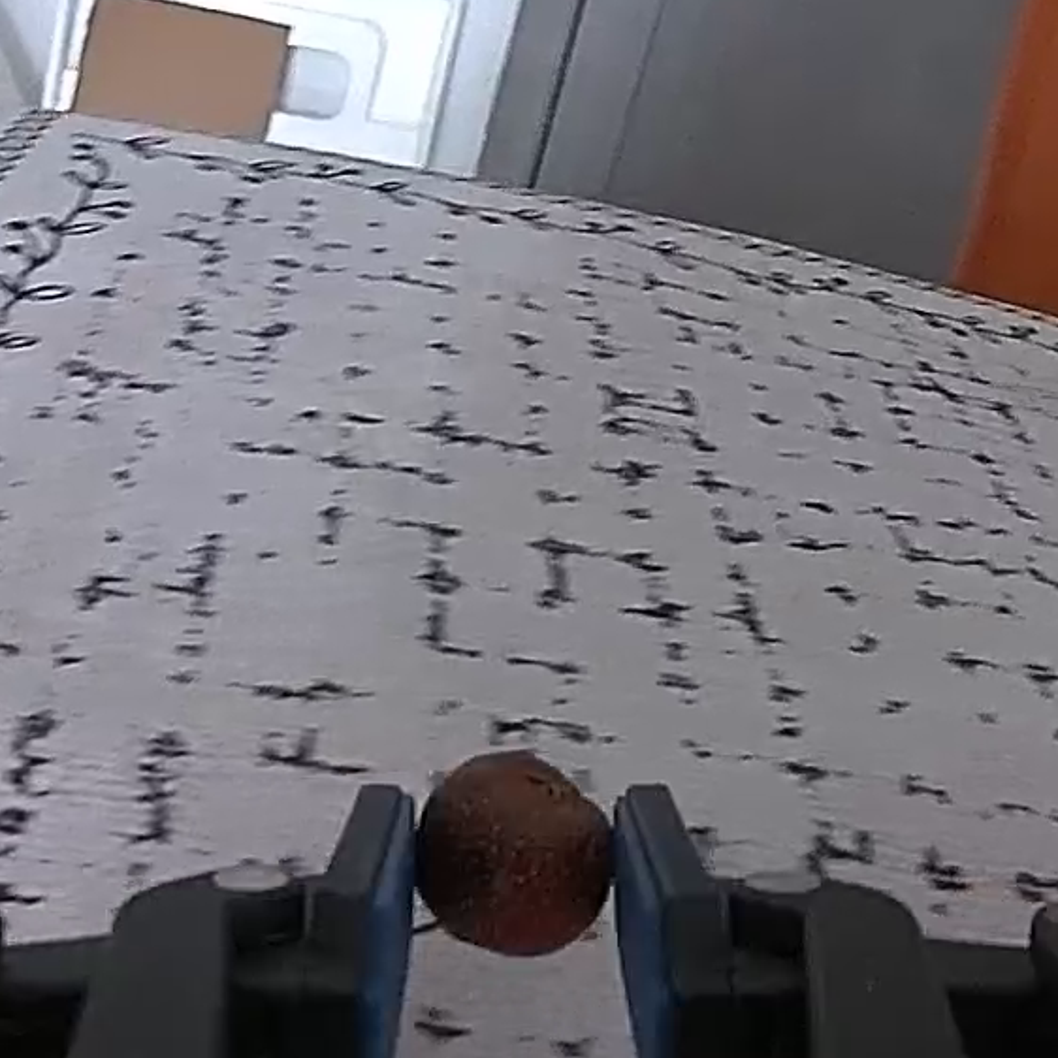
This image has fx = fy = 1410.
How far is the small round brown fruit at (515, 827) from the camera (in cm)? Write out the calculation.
True size ≈ 2.1 cm
Edges: (515, 750), (515, 957)
Size in pixels = 957 − 750 = 207 px
Depth = focal length × true size / size in pixels = 1410 × 2.1 / 207 = 14.3 cm
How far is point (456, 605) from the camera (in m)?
0.263
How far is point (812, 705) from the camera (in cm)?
26.0
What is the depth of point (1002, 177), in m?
0.654
